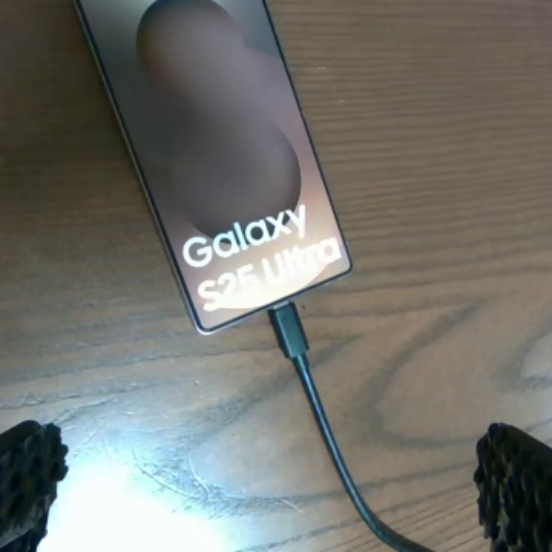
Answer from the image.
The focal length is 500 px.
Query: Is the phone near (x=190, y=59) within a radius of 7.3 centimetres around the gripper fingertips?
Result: Nope
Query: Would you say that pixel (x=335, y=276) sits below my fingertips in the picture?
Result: Nope
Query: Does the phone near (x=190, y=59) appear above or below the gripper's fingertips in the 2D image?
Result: Above
